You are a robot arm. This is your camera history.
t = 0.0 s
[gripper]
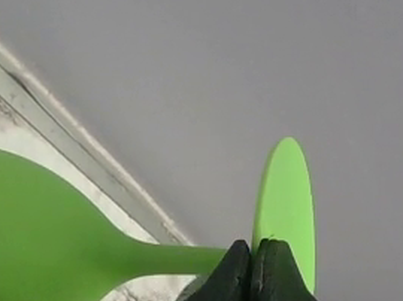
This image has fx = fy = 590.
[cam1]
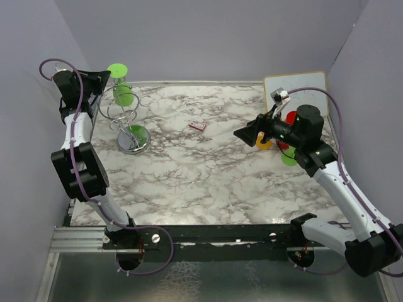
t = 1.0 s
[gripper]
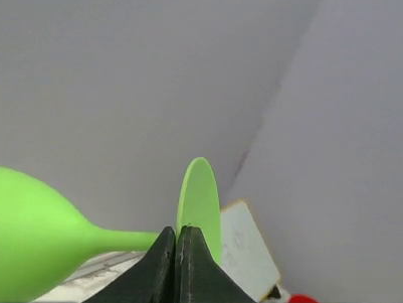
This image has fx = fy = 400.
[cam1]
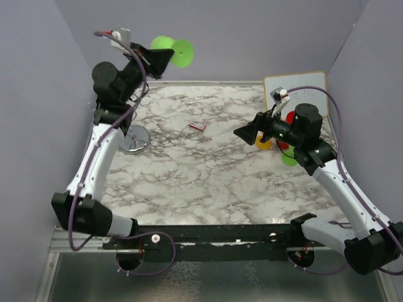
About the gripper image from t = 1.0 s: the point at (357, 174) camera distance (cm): 83.6
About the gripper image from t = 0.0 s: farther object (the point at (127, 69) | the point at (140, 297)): point at (140, 297)
